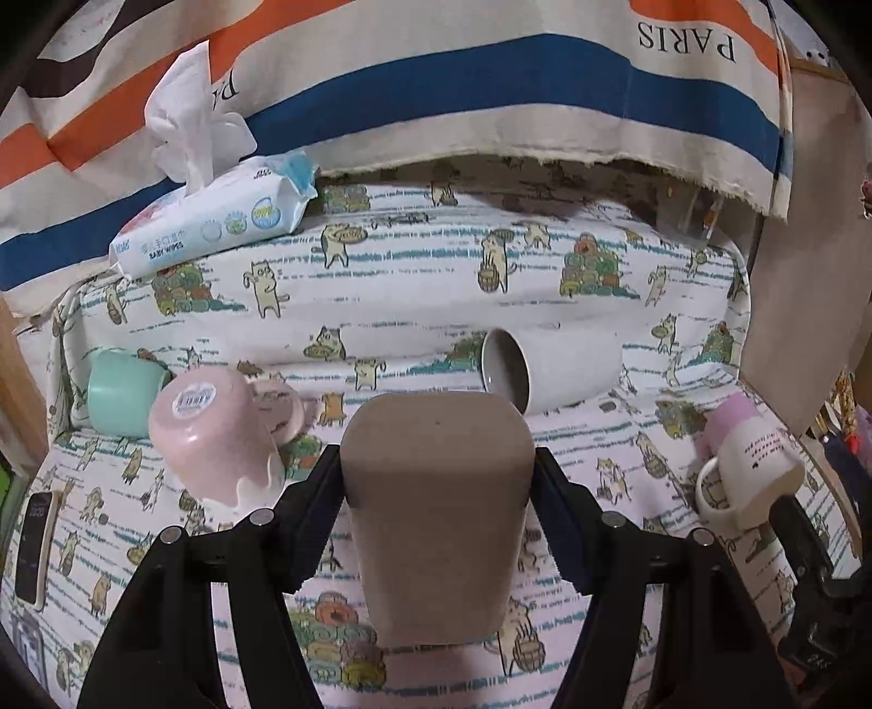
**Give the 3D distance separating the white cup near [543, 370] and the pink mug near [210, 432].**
230 mm or so.

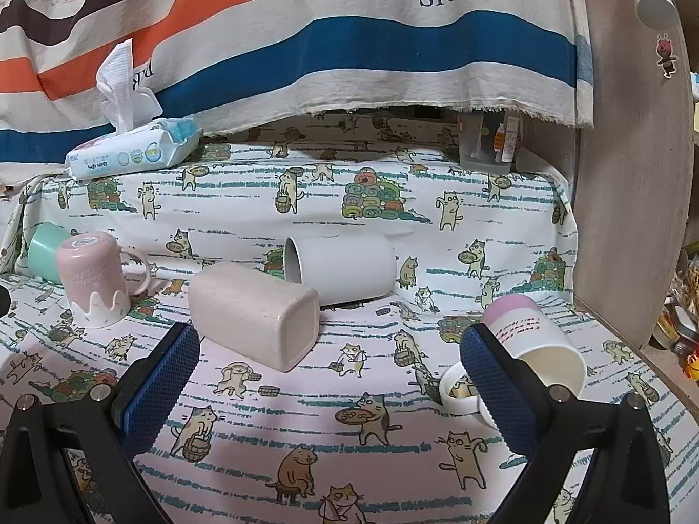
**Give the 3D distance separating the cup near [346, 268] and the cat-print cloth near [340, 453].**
187 mm or so.

